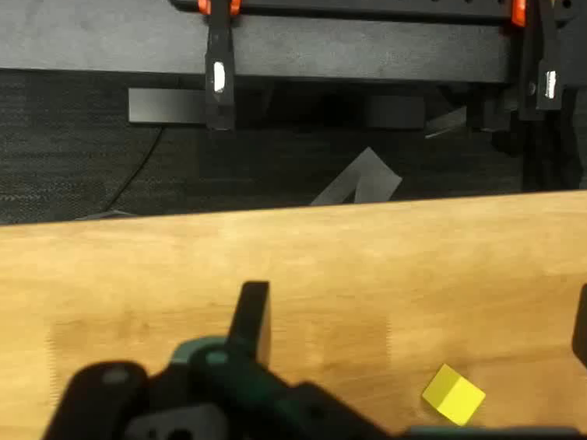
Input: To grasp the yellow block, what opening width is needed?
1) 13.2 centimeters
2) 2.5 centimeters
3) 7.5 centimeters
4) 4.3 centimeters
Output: 4
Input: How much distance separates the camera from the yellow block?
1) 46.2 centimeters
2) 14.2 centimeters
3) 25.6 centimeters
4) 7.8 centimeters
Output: 1
